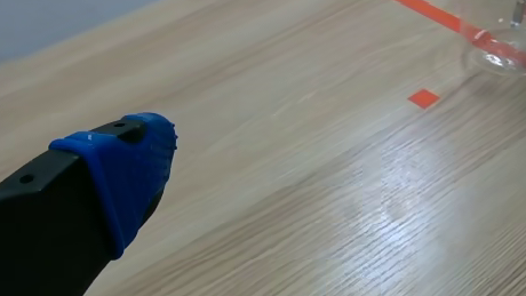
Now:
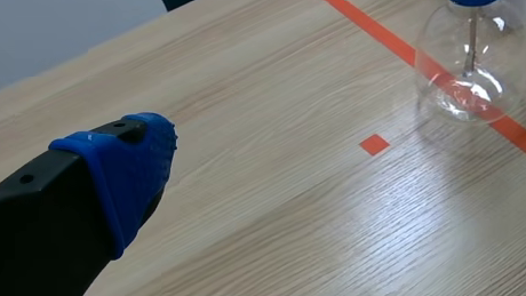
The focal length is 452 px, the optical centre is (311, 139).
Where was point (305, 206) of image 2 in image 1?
[361, 157]
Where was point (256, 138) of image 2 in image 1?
[297, 98]
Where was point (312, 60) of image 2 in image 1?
[344, 26]
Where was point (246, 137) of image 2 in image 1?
[286, 97]
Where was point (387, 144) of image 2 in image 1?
[437, 97]
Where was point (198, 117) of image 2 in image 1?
[230, 81]
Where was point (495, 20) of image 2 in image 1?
out of view
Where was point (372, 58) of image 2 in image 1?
[406, 22]
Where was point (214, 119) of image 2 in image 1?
[248, 82]
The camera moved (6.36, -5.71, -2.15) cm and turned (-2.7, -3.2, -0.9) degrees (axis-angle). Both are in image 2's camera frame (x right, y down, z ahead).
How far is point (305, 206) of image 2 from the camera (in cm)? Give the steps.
In image 1: (361, 157)
Lens distortion: small
Corrected for the turn = (361, 157) rotated by (2.7, 3.2, 0.9) degrees = (387, 137)
Parallax in x = 387 - 305 = 82 px
Pixels from centre = 387 - 311 = 76 px
Depth = (focal length * move right - pixels from centre * move ahead) / parallax = (452 * 6.36 - 76 * (-2.15)) / 82 = (2874.72 - (-163.4)) / 82 = 3038.12 / 82 = 37.1 cm
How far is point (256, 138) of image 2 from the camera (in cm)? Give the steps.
In image 1: (297, 98)
Lens distortion: small
Corrected for the turn = (297, 98) rotated by (2.7, 3.2, 0.9) degrees = (323, 76)
Parallax in x = 323 - 256 = 67 px
Pixels from centre = 323 - 311 = 12 px
Depth = (focal length * move right - pixels from centre * move ahead) / parallax = (452 * 6.36 - 12 * (-2.15)) / 67 = (2874.72 - (-25.8)) / 67 = 2900.52 / 67 = 43.3 cm
